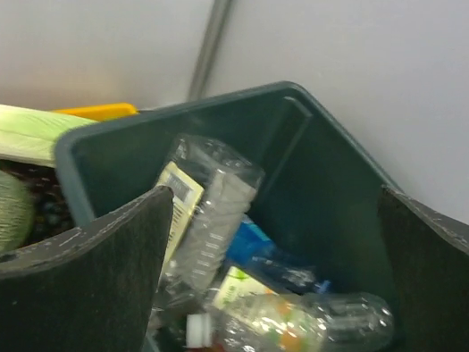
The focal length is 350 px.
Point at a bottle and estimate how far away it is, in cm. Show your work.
Position in the image: (267, 327)
Edge pixels: (187, 328), (393, 326)
Size in the image = sqrt((393 - 187)^2 + (328 - 326)^2) = 206 px
Actual size: about 22.1 cm
Distance = focal length * actual size / size in the image = 350 * 22.1 / 206 = 37.5 cm
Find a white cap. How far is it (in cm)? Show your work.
Position in the image: (199, 325)
Edge pixels: (187, 331), (212, 331)
Size in the image = 212 - 187 = 25 px
Actual size: about 2.5 cm
Distance = focal length * actual size / size in the image = 350 * 2.5 / 25 = 35.0 cm
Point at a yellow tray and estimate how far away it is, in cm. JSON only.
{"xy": [100, 113], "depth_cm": 62.8}
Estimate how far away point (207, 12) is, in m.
0.623
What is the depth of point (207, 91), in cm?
73.6
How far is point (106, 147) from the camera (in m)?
0.285
